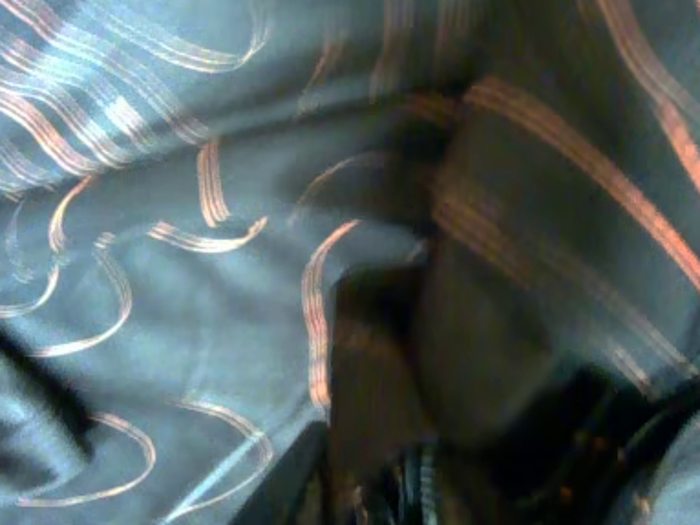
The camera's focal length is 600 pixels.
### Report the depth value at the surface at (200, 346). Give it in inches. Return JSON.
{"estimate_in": 6.2}

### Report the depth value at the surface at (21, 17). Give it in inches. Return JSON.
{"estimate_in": 4.7}

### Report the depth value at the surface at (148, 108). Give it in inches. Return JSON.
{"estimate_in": 5.0}

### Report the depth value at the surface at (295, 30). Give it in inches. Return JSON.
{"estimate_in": 4.5}

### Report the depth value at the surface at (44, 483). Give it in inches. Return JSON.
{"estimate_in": 6.9}

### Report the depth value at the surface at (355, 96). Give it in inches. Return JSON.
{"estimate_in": 4.7}

